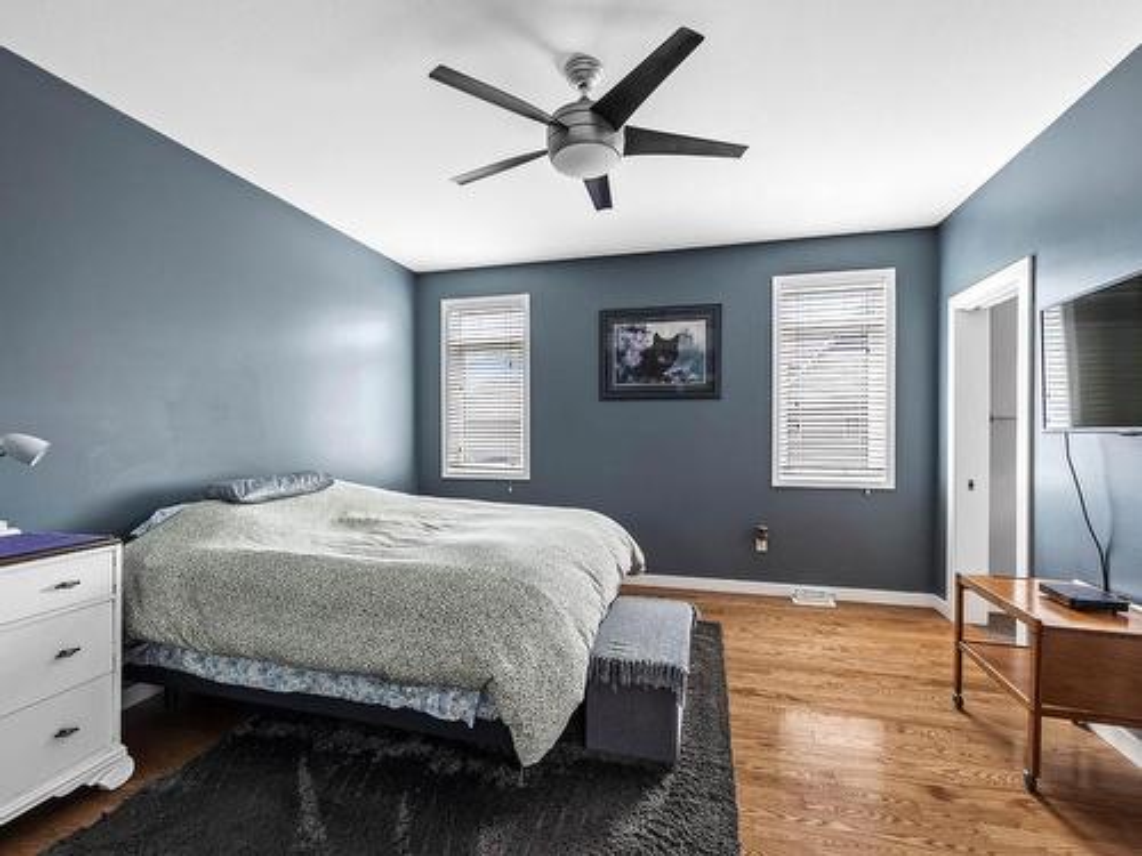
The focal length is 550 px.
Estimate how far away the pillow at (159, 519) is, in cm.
237.7
